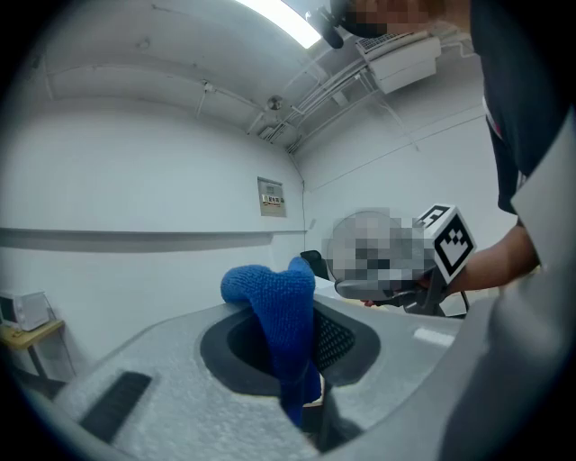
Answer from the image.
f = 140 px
Operator: How much greater is the camera distance to the point at <314, 119> than to the point at <207, 126>? (in meters)
Robot: 0.60 m
Operator: How much greater is the camera distance to the point at <223, 167> than to the point at <193, 276>? (in meters)
Robot: 0.31 m
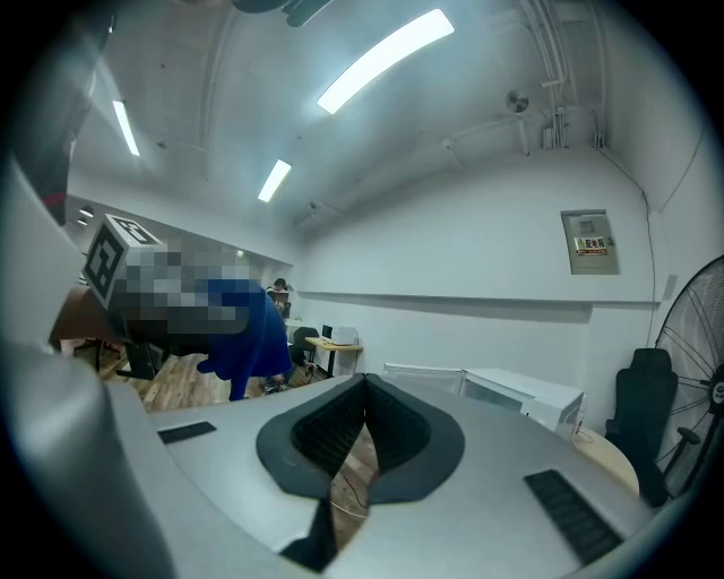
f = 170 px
Operator: How much greater is the camera distance to the point at <315, 325> than to the point at <345, 356>? (in meters)
Robot: 0.79 m
Operator: How much greater is the camera distance to the point at <269, 242> than to the point at <451, 248>? (in meters)
Robot: 2.08 m
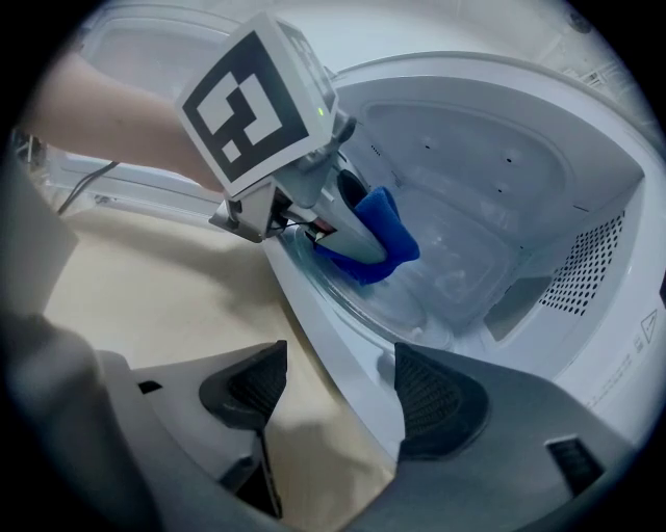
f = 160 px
Operator: How much greater is the camera distance to the point at <445, 217> than to the point at <255, 183>? (in meters)
Robot: 0.19 m
Operator: How much greater is the camera distance to the point at <401, 257> than to the point at <336, 166>? (in meters)
Robot: 0.02 m
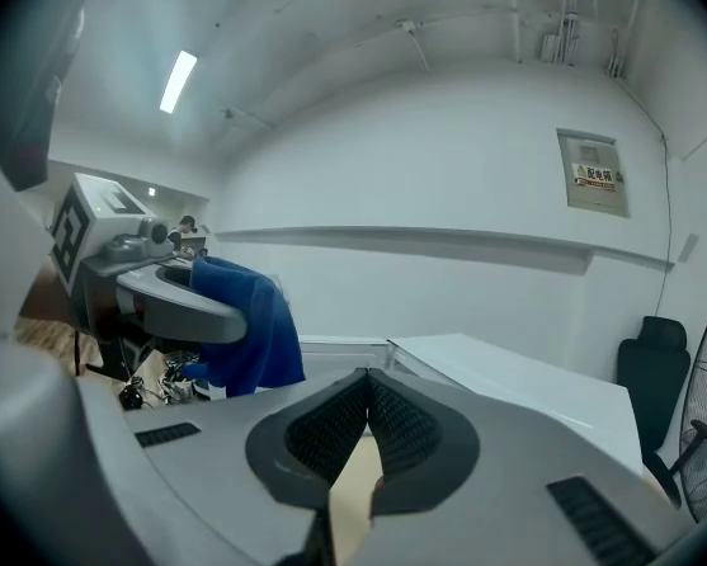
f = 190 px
Operator: How much greater is the camera distance to the point at <326, 169> than to the point at <502, 383>? (in meters)
Robot: 1.34 m
Operator: How much greater is the camera distance to the point at <494, 168> than to the point at <500, 368>? (in meters)
Robot: 0.56 m
